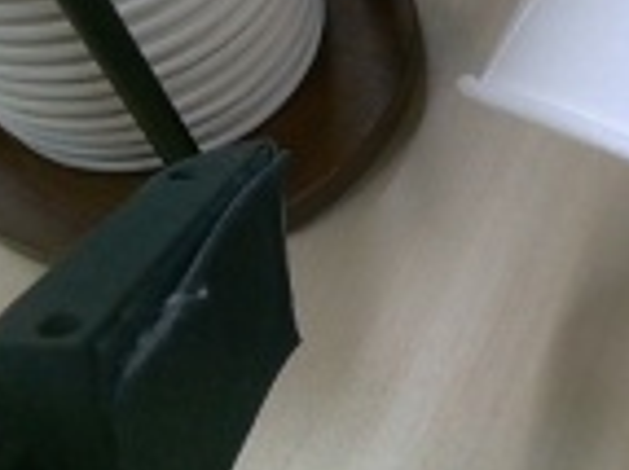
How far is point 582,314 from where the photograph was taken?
18.4 cm

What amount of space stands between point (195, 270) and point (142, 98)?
0.084 m

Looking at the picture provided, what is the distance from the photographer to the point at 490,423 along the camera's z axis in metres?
0.178

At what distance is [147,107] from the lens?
163 mm

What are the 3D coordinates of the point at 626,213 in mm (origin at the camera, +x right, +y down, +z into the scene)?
(65, -4, 192)

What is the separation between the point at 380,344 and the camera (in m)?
0.189

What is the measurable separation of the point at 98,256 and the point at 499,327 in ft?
0.385

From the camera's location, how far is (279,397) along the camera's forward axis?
189 mm

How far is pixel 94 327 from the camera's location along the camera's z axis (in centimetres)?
7.2

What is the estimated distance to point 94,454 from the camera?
0.073 metres

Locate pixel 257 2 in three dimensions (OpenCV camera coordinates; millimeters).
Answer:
(-10, -44, 182)

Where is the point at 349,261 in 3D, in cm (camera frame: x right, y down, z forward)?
(0.8, 0.5, 19.9)

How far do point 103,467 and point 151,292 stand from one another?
0.013 meters

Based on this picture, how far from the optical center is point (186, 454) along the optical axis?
0.270ft

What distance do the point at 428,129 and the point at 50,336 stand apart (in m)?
0.146

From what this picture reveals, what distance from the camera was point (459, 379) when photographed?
0.183 m
